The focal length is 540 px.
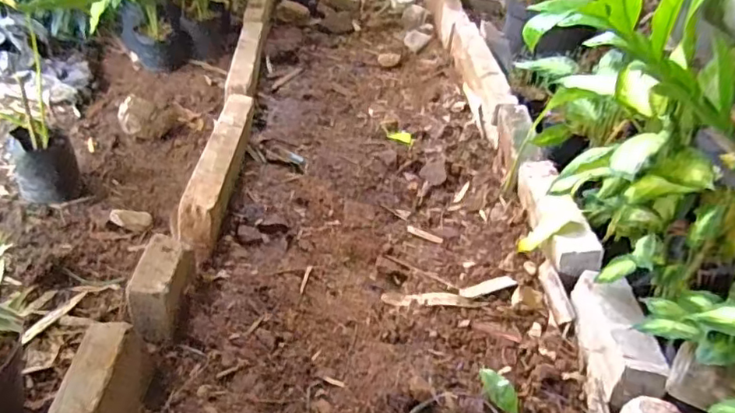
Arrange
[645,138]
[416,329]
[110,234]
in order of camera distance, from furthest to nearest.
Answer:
[110,234], [416,329], [645,138]

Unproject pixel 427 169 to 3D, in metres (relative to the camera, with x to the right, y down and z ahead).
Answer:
(0.157, -0.099, 1.555)

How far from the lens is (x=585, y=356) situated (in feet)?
3.280

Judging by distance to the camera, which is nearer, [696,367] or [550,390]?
[696,367]

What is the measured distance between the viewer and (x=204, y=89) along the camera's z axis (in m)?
1.888

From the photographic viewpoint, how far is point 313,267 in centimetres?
120.9

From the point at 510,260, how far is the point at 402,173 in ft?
1.376

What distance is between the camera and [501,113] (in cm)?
158.2

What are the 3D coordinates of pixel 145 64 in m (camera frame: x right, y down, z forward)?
(-0.829, -0.529, 1.953)

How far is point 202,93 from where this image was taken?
1.863 metres

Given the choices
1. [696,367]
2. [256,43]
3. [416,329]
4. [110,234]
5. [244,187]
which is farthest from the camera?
[256,43]

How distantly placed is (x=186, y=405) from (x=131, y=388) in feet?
0.322

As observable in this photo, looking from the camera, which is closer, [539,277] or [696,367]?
[696,367]

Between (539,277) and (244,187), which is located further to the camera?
(244,187)

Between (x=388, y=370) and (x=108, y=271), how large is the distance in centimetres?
63.8

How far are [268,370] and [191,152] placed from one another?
805 mm

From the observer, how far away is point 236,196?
1.344m

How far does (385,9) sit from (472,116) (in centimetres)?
88.6

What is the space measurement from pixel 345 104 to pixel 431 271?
0.792 metres

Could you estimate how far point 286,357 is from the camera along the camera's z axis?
0.995 m

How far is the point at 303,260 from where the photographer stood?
4.011 ft

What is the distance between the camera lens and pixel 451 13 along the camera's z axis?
7.027ft

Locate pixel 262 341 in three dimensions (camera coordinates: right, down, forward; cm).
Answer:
(-20.3, 26.0, 101.1)
